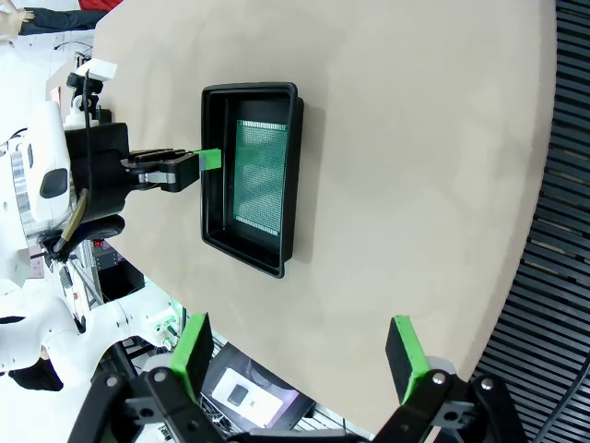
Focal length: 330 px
Q: quick check: the point at (368, 359) or the long black ribbed rack at pixel (562, 232) closer to cam? Answer in a sentence.
A: Depth-wise, of the point at (368, 359) and the long black ribbed rack at pixel (562, 232), the nearer is the long black ribbed rack at pixel (562, 232).
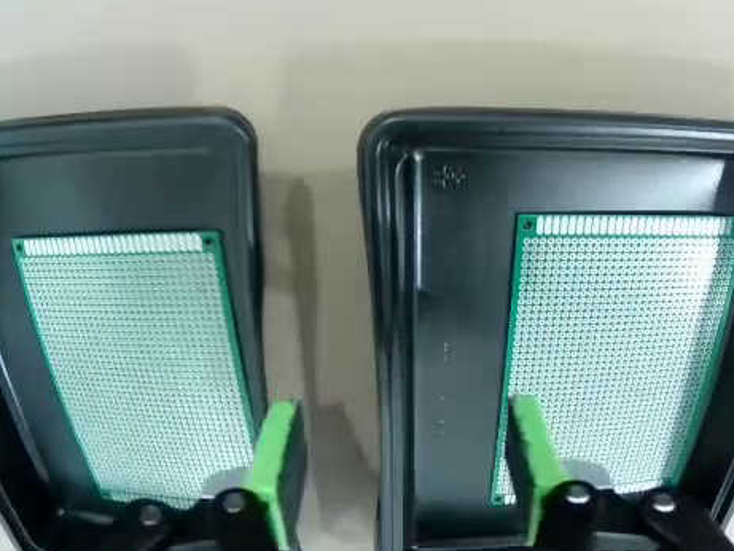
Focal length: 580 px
Q: quick check: the BCBs at pixel (621, 338) or the point at (74, 86) closer to cam? Answer in a sentence.
A: Depth-wise, of the BCBs at pixel (621, 338) and the point at (74, 86), the nearer is the point at (74, 86).
